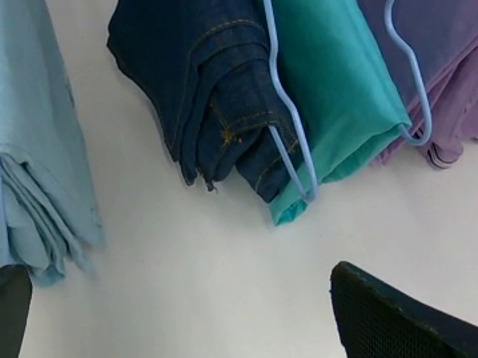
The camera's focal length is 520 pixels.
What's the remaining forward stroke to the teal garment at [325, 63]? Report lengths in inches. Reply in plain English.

The teal garment at [325, 63]: 8.6 inches.

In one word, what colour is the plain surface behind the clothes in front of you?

White

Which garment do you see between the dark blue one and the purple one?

The teal one

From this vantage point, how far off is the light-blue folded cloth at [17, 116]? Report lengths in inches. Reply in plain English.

The light-blue folded cloth at [17, 116] sits about 11.9 inches away.

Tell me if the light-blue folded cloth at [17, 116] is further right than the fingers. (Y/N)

N

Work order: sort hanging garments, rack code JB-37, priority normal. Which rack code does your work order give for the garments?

The rack code is JB-37.

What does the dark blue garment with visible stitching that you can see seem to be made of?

It seems to be made of denim.

